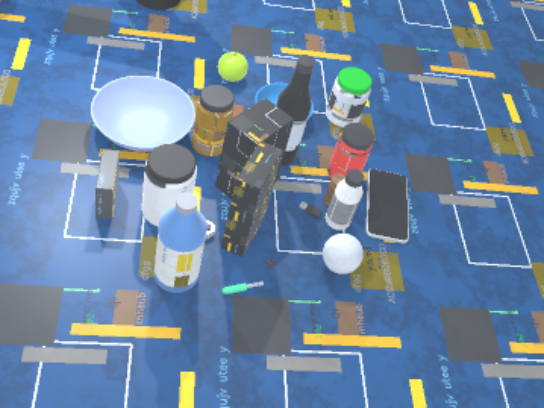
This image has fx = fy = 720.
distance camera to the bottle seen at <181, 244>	1.03 meters
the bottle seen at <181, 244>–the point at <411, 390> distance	0.41 meters
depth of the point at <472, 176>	1.41 meters
